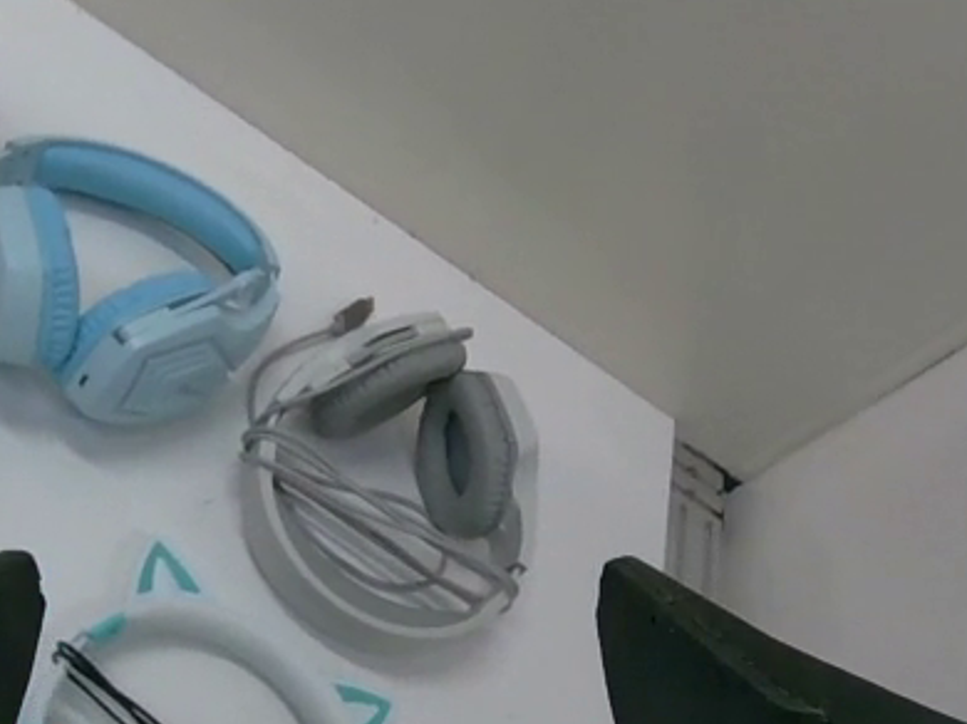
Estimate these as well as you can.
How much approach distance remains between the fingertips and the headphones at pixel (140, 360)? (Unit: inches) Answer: Roughly 11.5 inches ahead of the tips.
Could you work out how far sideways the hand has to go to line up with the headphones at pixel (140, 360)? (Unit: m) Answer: 0.110 metres to the left.
